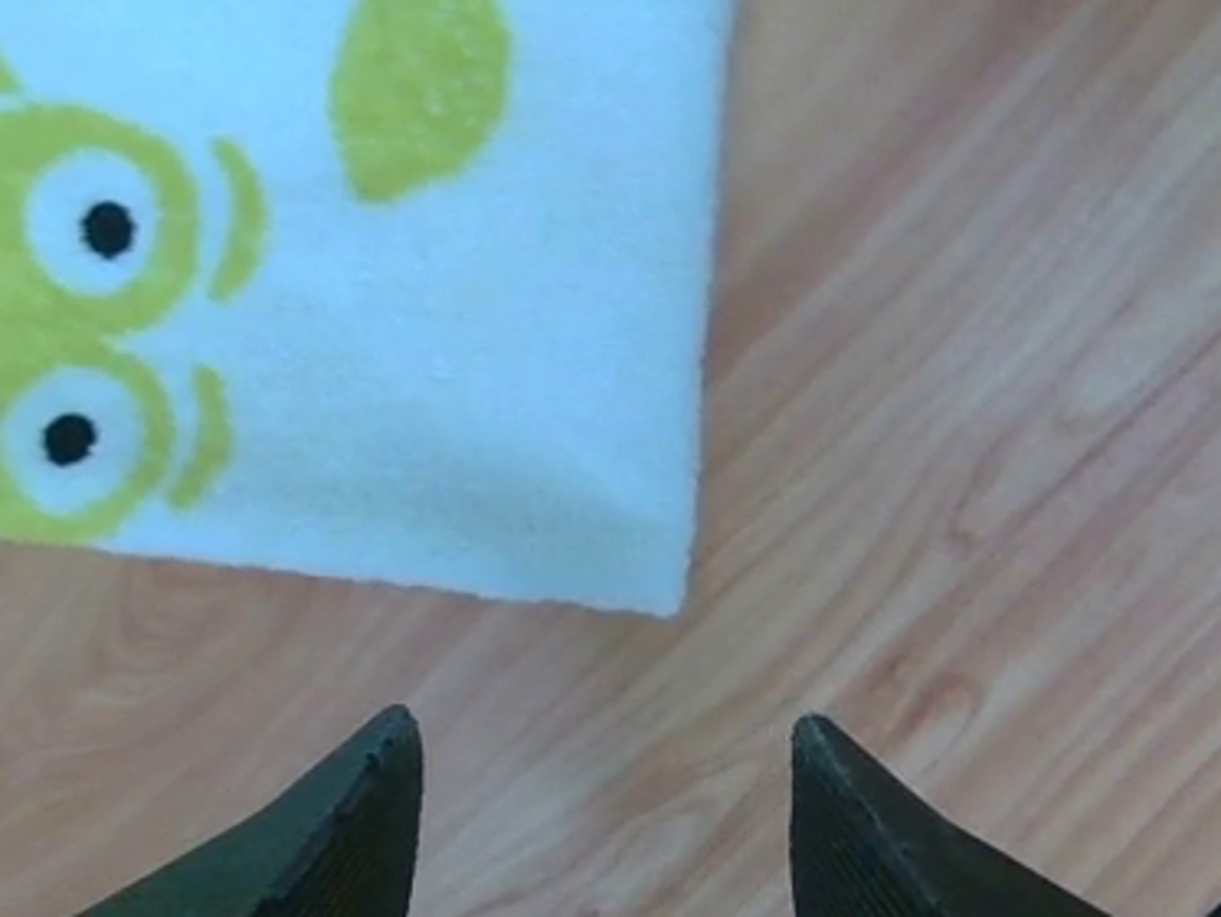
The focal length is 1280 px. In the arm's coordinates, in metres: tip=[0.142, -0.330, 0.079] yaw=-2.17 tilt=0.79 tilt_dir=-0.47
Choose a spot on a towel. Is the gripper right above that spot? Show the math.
Towel: pixel (191, 175)
Going straight down, the gripper lands at: (660, 673)
Gap right in the picture ≈ -0.075 m
Gap up in the picture ≈ 0.081 m
Picture right, in the arm's axes = (cos(yaw), sin(yaw)) = (cos(-2.17), sin(-2.17)) = (-0.564, -0.826)
Picture up, in the arm's axes = (-sin(yaw), cos(yaw)) = (0.826, -0.564)
Move = gap right * picture right + gap up * picture up = -0.075 * (-0.564, -0.826) + 0.081 * (0.826, -0.564) = (0.109, 0.016) m
Target = tip + move = (0.142, -0.330) + (0.109, 0.016) = (0.251, -0.314) m
Distance to move = sqrt(0.109^2 + 0.016^2) = 0.110 m
Lined up (within 0.02 m)? 0.110 >= 0.02, so no
